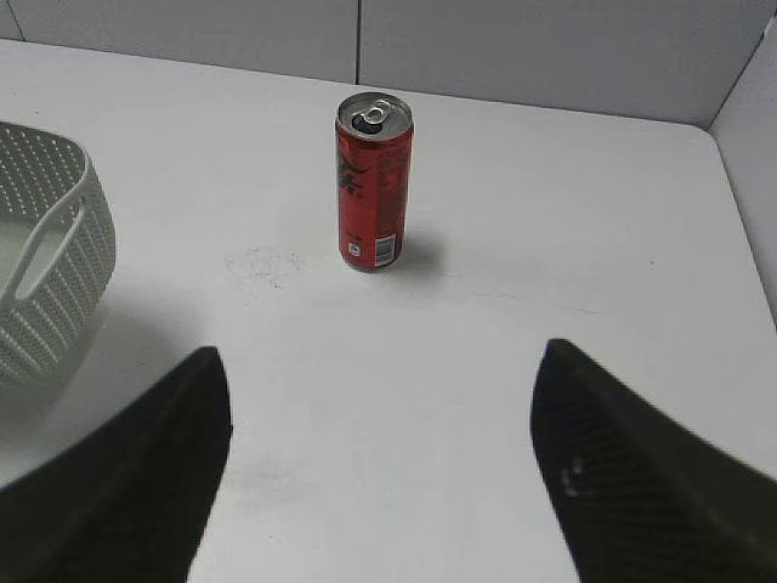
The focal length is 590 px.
Prompt: Is the cola on the gripper's line, within 20 millimeters?
Response: No.

Prompt: Would a 140 millimeters advance of the TCP along its approach vector fall short of the cola?
Response: Yes.

